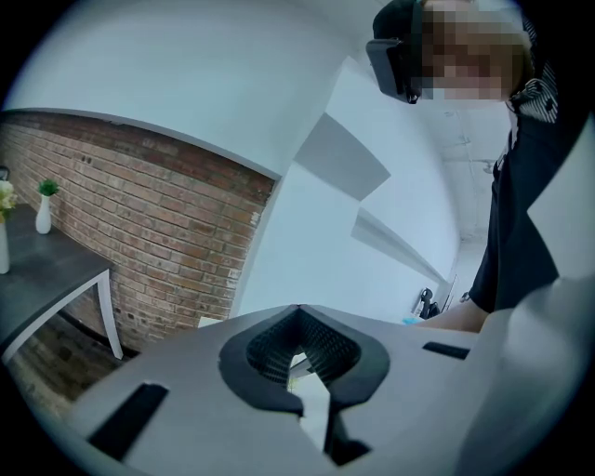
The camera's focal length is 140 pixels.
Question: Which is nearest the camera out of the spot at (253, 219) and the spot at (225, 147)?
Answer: The spot at (225, 147)

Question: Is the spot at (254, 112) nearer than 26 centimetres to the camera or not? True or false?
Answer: False

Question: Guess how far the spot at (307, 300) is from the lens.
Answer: 65.0 centimetres

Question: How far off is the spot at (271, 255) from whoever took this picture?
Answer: 54.4 centimetres

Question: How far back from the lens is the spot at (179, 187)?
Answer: 50.4 centimetres

